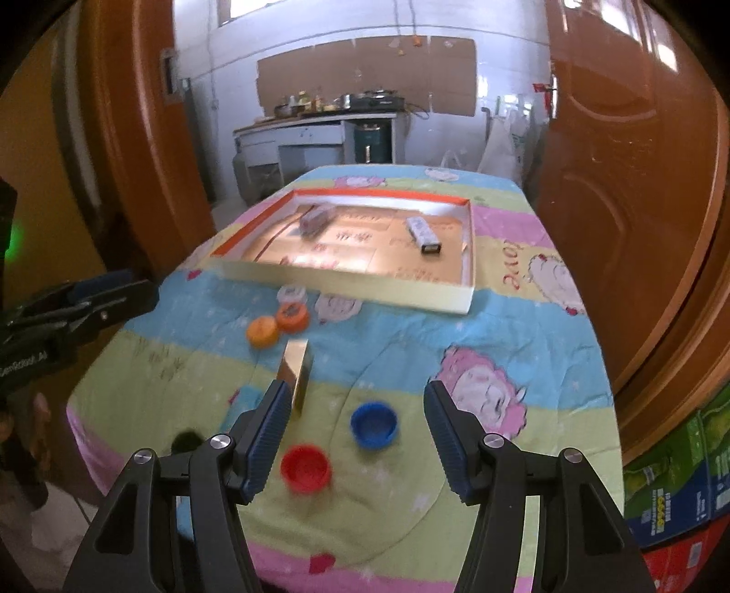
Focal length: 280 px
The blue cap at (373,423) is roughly 30 millimetres across.
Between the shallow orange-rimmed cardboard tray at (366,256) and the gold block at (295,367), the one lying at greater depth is the shallow orange-rimmed cardboard tray.
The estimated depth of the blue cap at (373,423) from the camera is 177 millimetres.
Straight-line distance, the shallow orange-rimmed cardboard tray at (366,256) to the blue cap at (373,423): 204 millimetres.
